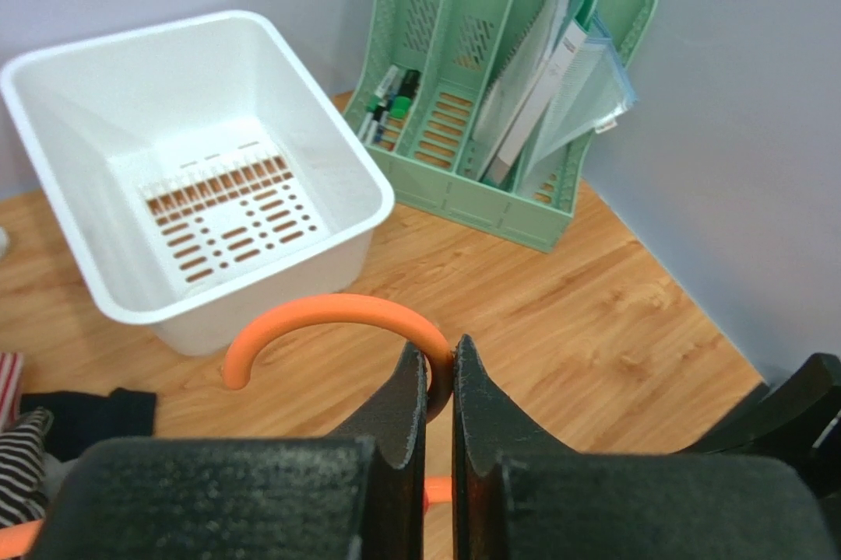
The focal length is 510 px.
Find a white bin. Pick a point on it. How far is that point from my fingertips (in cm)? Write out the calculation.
Where the fingertips would meet: pixel (443, 349), depth ≈ 14.9 cm
White bin: pixel (219, 193), depth ≈ 64.3 cm
Ahead = object depth − fingertip depth = 64.3 − 14.9 = 49.4 cm
Right of the fingertips ≈ -28.9 cm
Down from the fingertips ≈ -13.6 cm
Total distance = √(ahead² + right² + down²) = √(49.4² + (-28.9)² + (-13.6)²) = 58.8 cm
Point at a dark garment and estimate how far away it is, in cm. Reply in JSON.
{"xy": [94, 418], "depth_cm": 49.7}
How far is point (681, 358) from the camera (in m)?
0.68
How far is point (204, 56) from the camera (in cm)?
61.0
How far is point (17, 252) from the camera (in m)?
0.58
